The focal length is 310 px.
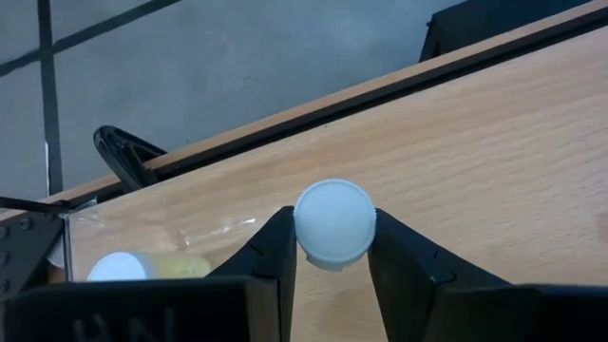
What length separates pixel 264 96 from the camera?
1179 millimetres

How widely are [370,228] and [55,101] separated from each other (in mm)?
1748

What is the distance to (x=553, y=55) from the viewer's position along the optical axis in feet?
0.553

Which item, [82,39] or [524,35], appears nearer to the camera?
[524,35]

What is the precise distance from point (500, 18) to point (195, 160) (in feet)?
2.176

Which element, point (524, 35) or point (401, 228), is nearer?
point (401, 228)

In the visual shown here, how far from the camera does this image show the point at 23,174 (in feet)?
4.268

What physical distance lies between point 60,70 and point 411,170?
5.867ft

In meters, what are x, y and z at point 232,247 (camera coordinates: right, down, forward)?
(-0.042, 0.042, 0.174)

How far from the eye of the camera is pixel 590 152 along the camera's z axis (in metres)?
0.154

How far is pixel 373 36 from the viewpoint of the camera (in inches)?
45.74

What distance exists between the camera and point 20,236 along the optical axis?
227mm

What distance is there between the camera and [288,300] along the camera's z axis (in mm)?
91

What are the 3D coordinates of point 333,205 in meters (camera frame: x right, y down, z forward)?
(0.009, 0.010, 0.096)

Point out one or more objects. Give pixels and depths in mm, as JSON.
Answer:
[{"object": "shelf", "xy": [455, 153], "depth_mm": 165}]

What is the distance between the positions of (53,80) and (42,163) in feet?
1.326

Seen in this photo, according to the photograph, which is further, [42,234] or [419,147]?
[42,234]

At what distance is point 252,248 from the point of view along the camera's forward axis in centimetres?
7.6
